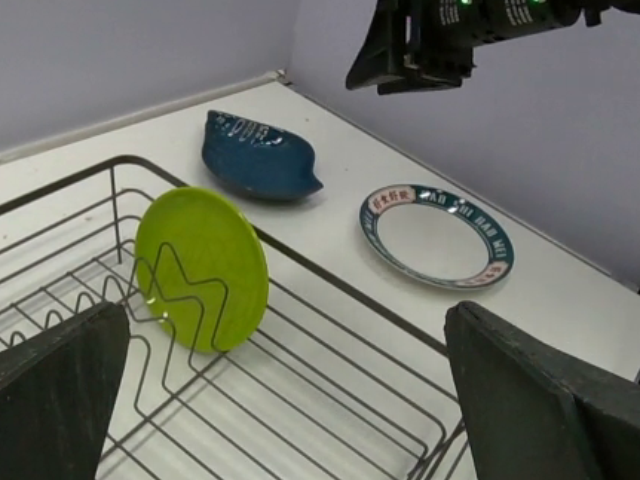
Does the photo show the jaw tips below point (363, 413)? no
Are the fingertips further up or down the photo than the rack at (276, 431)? up
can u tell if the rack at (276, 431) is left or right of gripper left
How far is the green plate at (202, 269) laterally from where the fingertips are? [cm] left by 8.7 cm
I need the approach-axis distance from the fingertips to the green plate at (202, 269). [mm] approximately 224 mm
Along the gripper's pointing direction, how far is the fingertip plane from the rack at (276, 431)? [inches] approximately 4.0 in
